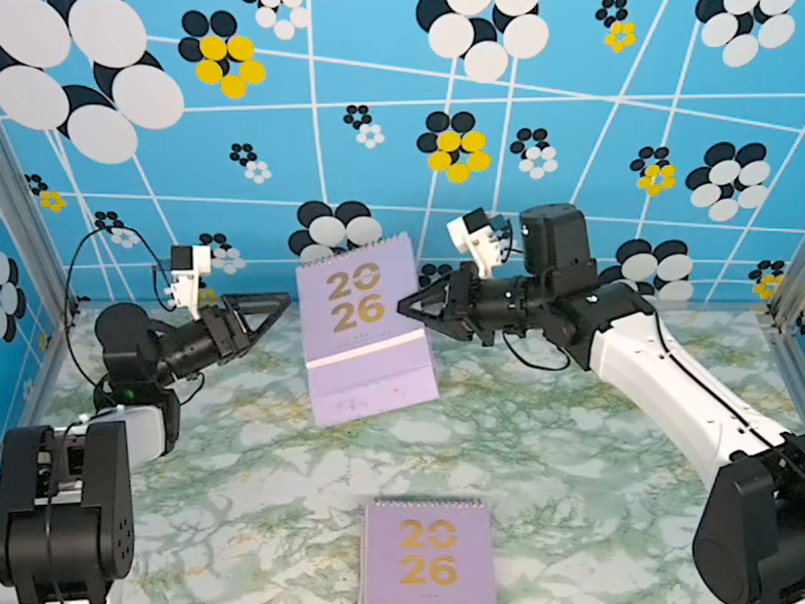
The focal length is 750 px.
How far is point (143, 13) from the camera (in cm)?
90.7
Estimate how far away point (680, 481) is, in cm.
102.5
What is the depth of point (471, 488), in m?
1.015
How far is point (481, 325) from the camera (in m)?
0.815
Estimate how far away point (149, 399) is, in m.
0.850
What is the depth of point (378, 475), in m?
1.031
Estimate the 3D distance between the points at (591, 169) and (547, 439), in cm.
39.1
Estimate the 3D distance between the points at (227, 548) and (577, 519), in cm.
45.5
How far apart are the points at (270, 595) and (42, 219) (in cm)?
66.1
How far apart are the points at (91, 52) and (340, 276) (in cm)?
42.4
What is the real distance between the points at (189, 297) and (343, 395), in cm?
21.1
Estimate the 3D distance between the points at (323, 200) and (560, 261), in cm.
48.9
